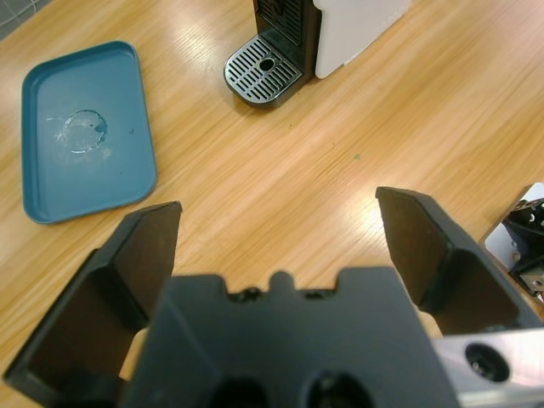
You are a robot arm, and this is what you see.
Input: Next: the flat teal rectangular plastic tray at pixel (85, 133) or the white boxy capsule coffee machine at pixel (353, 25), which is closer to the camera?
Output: the white boxy capsule coffee machine
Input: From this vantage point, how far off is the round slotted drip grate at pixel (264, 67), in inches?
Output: 12 inches
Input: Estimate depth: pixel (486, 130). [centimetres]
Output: 31 centimetres
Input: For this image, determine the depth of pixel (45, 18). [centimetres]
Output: 37 centimetres
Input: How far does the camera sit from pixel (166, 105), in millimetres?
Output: 336 millimetres
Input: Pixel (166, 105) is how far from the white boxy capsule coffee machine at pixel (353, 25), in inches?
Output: 10 inches
